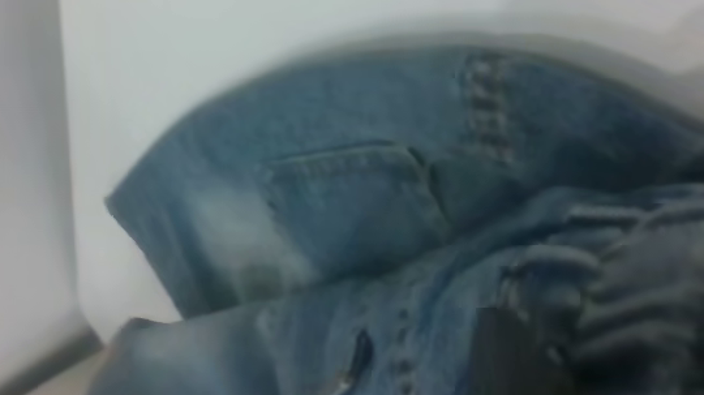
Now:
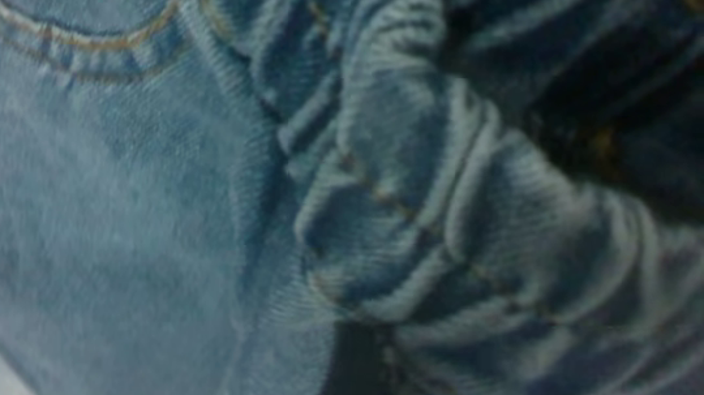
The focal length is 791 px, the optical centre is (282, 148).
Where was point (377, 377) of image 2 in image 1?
on the gripper
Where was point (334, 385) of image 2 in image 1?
on the gripper
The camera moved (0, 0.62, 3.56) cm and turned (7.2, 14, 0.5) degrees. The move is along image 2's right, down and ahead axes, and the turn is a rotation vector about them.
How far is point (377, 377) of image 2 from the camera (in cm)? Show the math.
In image 1: it moves with the camera, so can't triangulate
Depth: about 10.0 cm
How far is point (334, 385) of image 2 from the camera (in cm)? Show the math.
In image 1: it moves with the camera, so can't triangulate
Depth: about 9.9 cm
